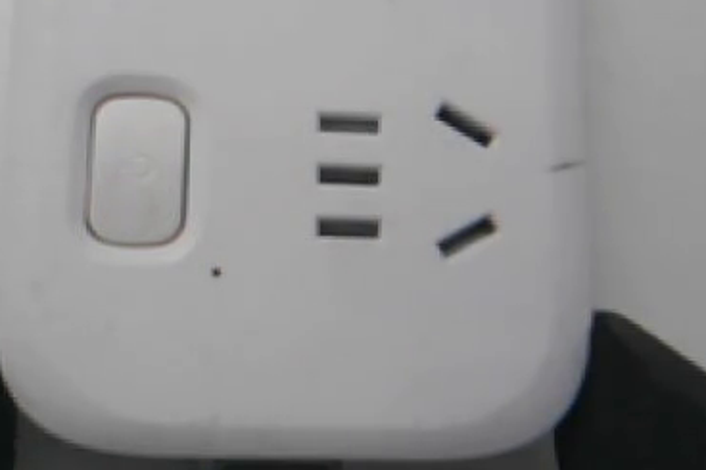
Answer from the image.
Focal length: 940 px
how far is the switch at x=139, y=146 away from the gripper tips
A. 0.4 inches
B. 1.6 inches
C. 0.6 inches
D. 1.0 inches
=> B.
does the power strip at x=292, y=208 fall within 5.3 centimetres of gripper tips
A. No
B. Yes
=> B.
